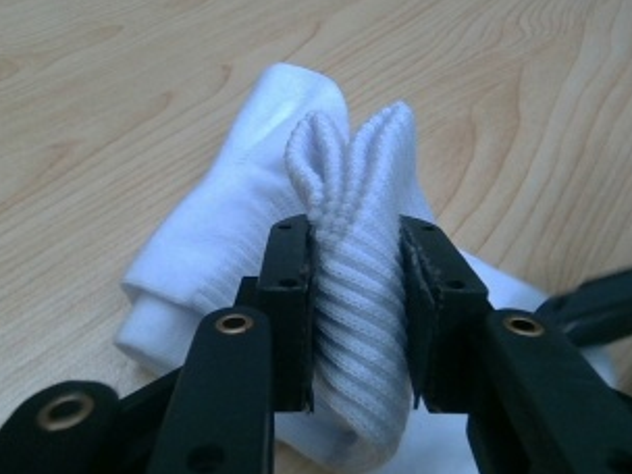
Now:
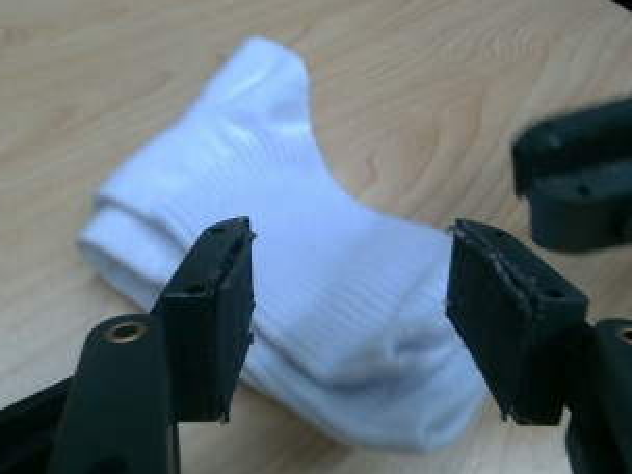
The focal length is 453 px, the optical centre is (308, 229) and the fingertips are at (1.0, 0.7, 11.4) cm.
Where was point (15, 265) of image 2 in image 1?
[17, 335]
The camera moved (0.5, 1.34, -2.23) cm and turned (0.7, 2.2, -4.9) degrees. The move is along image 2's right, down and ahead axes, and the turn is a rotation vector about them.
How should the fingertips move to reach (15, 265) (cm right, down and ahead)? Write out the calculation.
Match in image 1: (17, 335)
Lens distortion: small
Corrected for the turn = (17, 335) rotated by (-0.7, -2.2, 4.9) degrees = (-18, 317)
Parallax in y = 317 − 265 = 52 px
Pixels from centre = 317 − 229 = 88 px
Depth = (focal length × move down − pixels from centre × move ahead) ÷ parallax = (453 × 1.34 − 88 × (-2.23)) ÷ 52 = (607.02 − (-196.24)) ÷ 52 = 803.26 ÷ 52 = 15.4 cm
Right of the camera = (x − centre x) × depth ÷ focal length = (15 − 308) × 15.4 ÷ 453 = -10.0 cm
Down from the camera = (y − centre y) × depth ÷ focal length = (265 − 229) × 15.4 ÷ 453 = 1.2 cm
From the fingertips = (right, down, depth) − fingertips = (-10.0, 1.2, 15.4) − (1.0, 0.7, 11.4) = (-11.0, 0.5, 4.0) cm
Between the fingers? no
